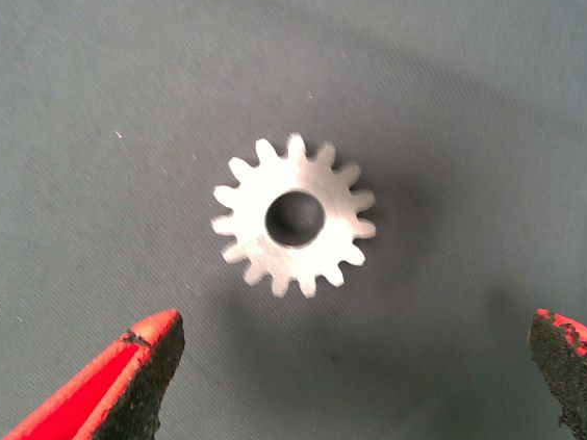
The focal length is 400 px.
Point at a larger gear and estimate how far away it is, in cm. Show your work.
Position in the image: (279, 176)
Edge pixels: (292, 279), (297, 134)
Size in the image = √((297 − 292)² + (279 − 134)²) = 145 px
Actual size ≈ 4.1 cm
Depth = focal length × actual size / size in the image = 400 × 4.1 / 145 = 11.3 cm
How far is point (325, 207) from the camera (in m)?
0.112
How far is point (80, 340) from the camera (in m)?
0.133
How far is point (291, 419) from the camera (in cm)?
14.2
